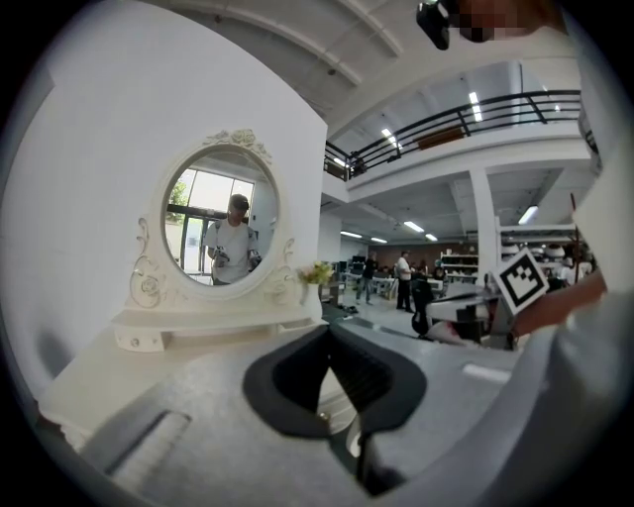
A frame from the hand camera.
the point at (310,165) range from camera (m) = 0.77
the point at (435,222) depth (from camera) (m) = 4.14
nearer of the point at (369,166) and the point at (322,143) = point at (322,143)
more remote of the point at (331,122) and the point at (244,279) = point at (331,122)
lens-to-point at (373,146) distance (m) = 2.60
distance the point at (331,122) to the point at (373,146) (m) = 2.02
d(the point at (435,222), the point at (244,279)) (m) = 5.44
